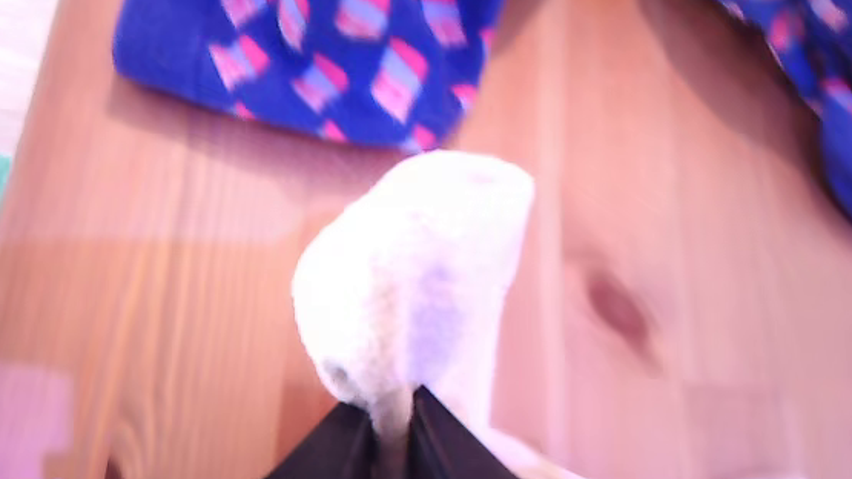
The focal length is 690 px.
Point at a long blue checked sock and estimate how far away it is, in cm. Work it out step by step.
Location: (353, 40)
Opposite edges: (118, 19), (498, 19)
Size in pixels = 498 - 118 = 380 px
Real size ~ 12.5 cm
Depth = focal length * real size / size in pixels = 690 * 12.5 / 380 = 22.7 cm
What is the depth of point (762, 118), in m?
0.297
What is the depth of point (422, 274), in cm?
12.6
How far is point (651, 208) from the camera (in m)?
0.266
